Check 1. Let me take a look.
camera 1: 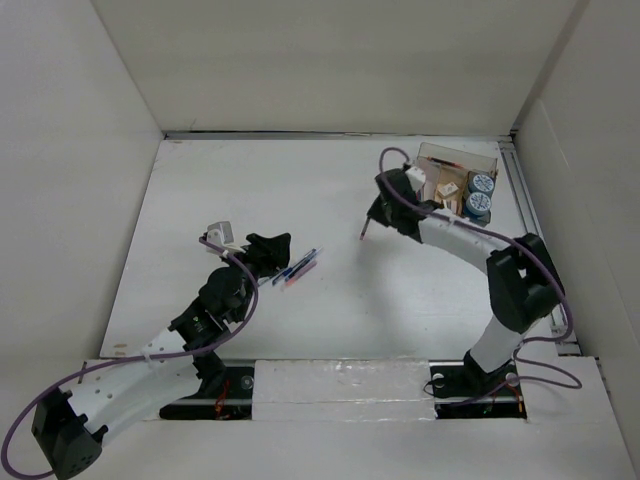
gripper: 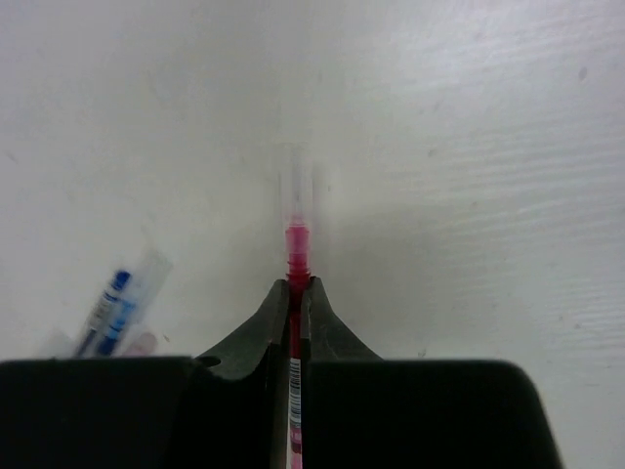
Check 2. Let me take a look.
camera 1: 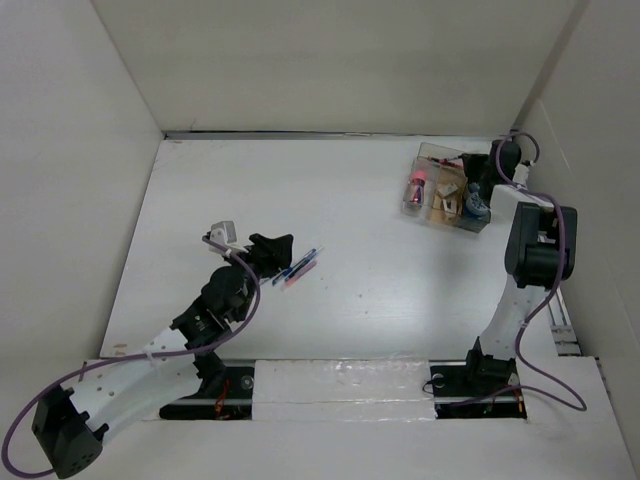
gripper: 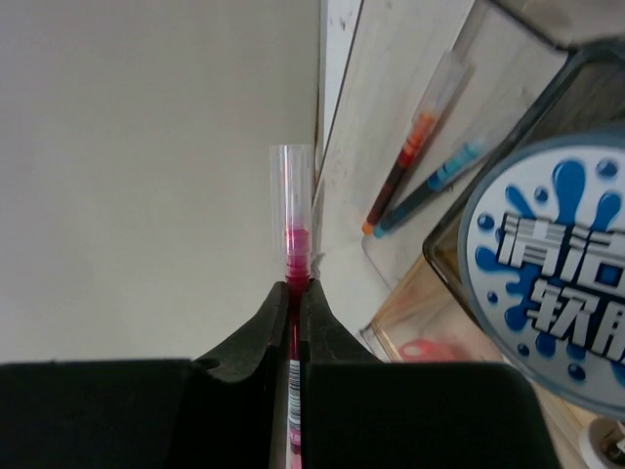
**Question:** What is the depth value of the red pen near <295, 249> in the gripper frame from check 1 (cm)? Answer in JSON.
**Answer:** {"estimate_cm": 17}

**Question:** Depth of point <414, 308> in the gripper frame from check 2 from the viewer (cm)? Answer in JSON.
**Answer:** {"estimate_cm": 21}

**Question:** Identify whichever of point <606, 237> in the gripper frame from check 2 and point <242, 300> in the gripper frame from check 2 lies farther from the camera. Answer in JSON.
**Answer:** {"estimate": "point <242, 300> in the gripper frame from check 2"}

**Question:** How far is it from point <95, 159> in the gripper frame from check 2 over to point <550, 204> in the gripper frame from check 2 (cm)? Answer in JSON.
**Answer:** {"estimate_cm": 30}

